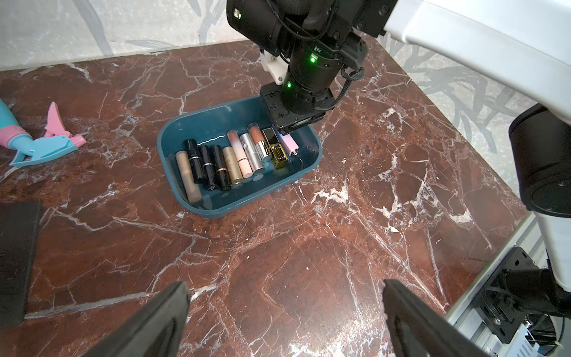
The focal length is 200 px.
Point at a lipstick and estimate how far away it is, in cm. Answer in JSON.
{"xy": [233, 135], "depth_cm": 37.9}
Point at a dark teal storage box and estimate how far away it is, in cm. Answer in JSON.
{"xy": [205, 124], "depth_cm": 35.1}
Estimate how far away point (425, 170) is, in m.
0.484
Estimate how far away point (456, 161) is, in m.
0.521
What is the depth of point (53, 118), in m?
0.312
